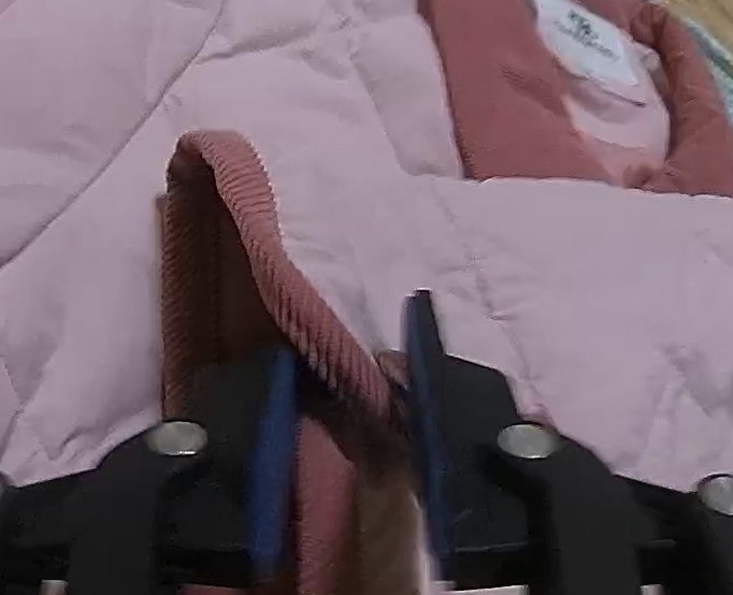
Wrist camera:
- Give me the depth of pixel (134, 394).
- 141 millimeters
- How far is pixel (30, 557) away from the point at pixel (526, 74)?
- 243 millimeters
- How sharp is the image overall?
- The image is rather soft and grainy, with some blur around the gripper.
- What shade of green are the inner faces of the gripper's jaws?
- They aren't green; they're blue.
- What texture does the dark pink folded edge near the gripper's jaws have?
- Ribbed, with raised parallel ridges
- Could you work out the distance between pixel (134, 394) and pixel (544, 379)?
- 99 millimeters
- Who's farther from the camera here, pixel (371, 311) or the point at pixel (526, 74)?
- the point at pixel (526, 74)
